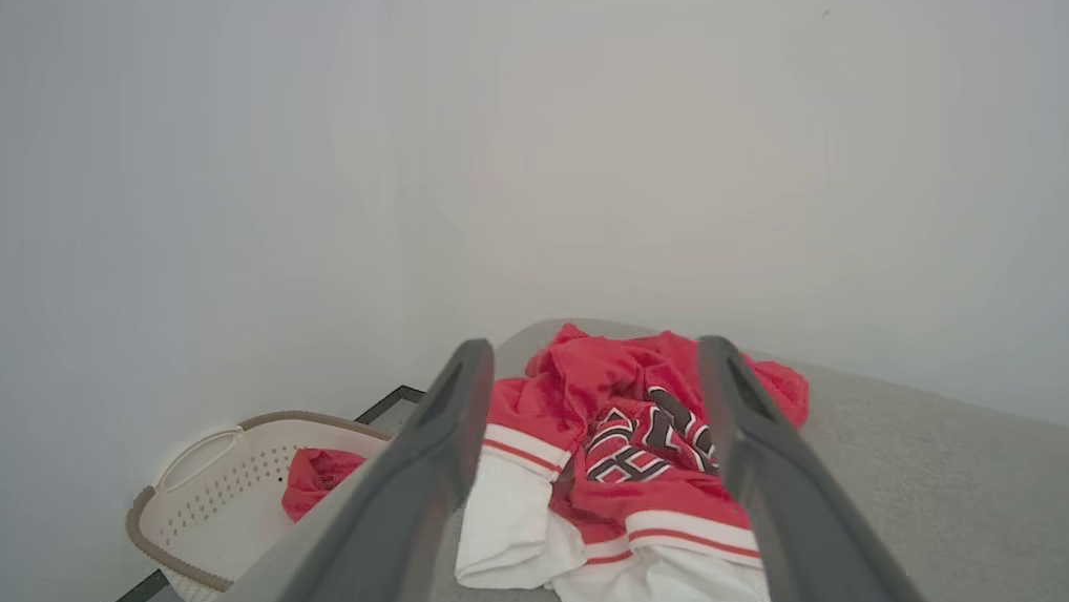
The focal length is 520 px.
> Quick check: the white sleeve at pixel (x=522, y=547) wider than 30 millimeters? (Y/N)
Y
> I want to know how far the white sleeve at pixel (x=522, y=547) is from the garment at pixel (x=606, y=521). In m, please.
About 0.047 meters apart.
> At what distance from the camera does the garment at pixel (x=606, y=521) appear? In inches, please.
Approximately 11.2 inches.
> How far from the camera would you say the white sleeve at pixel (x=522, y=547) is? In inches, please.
That's 10.6 inches.
